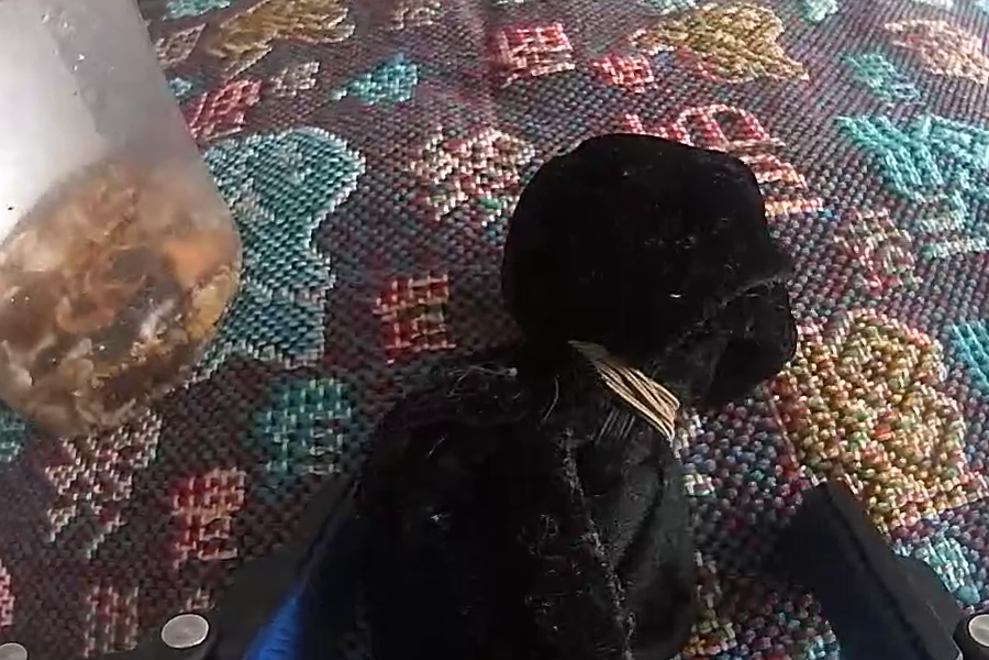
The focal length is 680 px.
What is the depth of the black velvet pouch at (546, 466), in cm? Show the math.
Physical size ≈ 4.8 cm
Endpoints: (388, 412), (691, 517)
Apparent size = √((691 − 388)² + (517 − 412)²) = 321 px
Distance = focal length × physical size / apparent size = 680 × 4.8 / 321 = 10.2 cm
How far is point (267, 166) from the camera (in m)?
0.178
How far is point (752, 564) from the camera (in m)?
0.109
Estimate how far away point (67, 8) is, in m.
0.085
